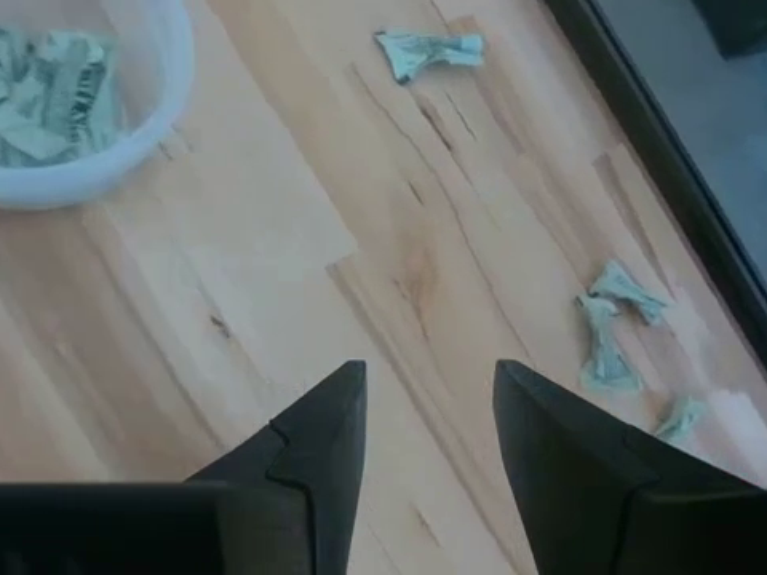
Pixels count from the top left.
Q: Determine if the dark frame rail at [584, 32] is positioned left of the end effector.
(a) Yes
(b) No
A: (b)
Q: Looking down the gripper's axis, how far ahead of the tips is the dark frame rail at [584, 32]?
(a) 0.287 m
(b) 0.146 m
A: (a)
